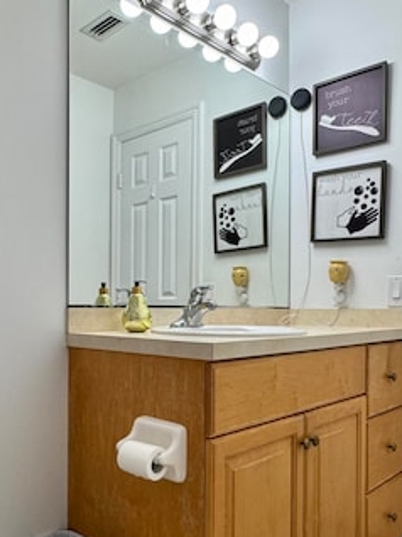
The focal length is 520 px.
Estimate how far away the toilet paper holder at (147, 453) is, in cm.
118.6
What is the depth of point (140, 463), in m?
1.160
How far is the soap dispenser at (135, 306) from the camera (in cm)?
161.6
